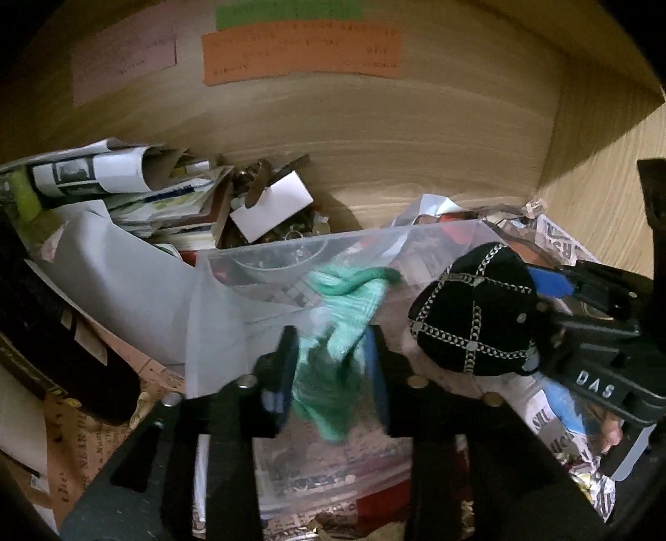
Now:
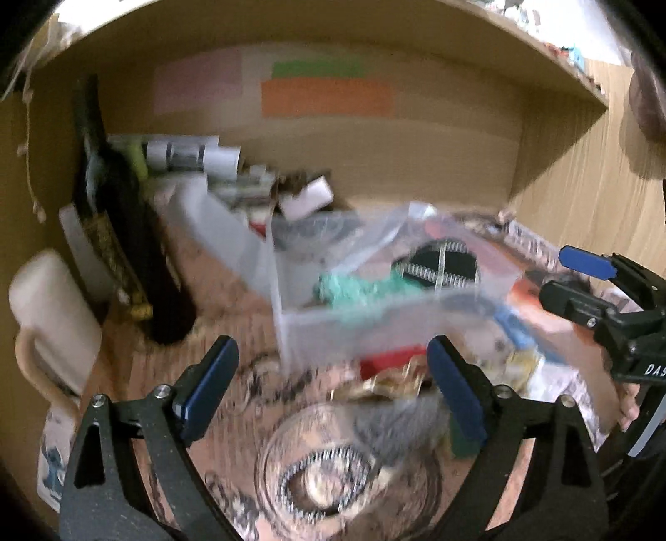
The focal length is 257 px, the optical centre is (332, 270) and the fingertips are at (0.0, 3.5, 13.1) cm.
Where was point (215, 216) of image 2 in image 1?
[127, 258]
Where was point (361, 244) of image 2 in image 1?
[358, 263]
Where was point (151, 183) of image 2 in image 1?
[46, 219]
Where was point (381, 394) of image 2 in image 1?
out of view
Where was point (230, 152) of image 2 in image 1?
[129, 155]
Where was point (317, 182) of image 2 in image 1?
[286, 180]
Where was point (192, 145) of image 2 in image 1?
[81, 155]
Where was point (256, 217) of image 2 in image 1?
[193, 246]
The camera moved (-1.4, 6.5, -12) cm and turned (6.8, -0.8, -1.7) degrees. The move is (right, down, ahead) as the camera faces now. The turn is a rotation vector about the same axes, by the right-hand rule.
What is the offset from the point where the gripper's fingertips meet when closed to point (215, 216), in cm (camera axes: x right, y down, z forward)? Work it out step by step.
In image 1: (127, 258)
Lens distortion: too large to triangulate
Depth by eye ≈ 26.4 cm
Right of the camera ≈ -13.3 cm
Down from the camera ≈ -6.1 cm
From the fingertips = (right, down, depth) − fingertips = (-13.3, -6.1, 26.4) − (0.0, 3.5, 13.1) = (-13.3, -9.6, 13.3) cm
Between the fingers? no
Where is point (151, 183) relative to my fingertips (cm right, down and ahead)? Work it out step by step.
In image 1: (46, 219)
Lens distortion: too large to triangulate
Depth by eye ≈ 21.5 cm
Right of the camera ≈ -19.6 cm
Down from the camera ≈ -9.4 cm
From the fingertips = (right, down, depth) − fingertips = (-19.6, -9.4, 21.5) − (0.0, 3.5, 13.1) = (-19.6, -12.9, 8.4) cm
Between the fingers? no
